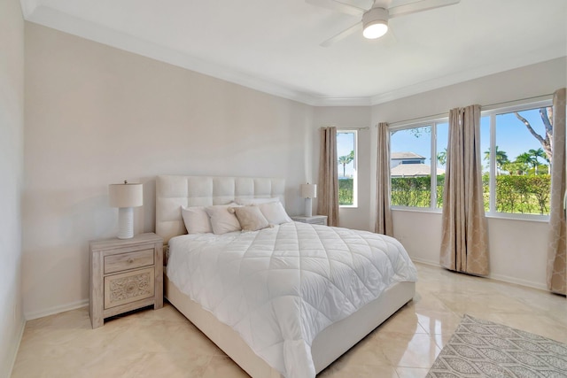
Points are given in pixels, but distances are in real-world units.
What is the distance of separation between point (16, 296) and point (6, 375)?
61 cm

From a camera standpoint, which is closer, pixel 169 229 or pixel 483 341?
pixel 483 341

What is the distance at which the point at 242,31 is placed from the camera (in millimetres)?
2586

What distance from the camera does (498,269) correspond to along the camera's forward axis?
331 centimetres

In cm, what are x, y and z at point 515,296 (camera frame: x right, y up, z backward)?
(259, -120, -281)

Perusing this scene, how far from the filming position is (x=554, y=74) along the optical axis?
9.57 ft

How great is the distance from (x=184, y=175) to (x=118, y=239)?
1.02 meters

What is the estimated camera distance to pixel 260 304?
1449 millimetres

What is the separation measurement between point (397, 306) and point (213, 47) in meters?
3.36

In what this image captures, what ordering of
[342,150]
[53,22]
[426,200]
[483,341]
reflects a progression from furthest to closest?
[342,150]
[426,200]
[53,22]
[483,341]

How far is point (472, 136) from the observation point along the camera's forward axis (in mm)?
3404

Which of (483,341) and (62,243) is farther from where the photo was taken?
(62,243)

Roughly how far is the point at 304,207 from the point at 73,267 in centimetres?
326

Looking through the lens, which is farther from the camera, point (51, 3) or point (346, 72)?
point (346, 72)

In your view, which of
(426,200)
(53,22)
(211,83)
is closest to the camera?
(53,22)

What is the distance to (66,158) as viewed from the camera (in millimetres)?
2381

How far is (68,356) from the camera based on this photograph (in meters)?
1.77

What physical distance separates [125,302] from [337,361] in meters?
1.87

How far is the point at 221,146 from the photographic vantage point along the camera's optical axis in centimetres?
349

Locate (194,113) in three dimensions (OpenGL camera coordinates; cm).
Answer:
(-114, 96, -322)

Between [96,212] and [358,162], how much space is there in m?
4.02

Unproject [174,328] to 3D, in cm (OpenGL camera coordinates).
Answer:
(-92, -118, -212)

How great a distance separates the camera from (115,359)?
5.70 feet
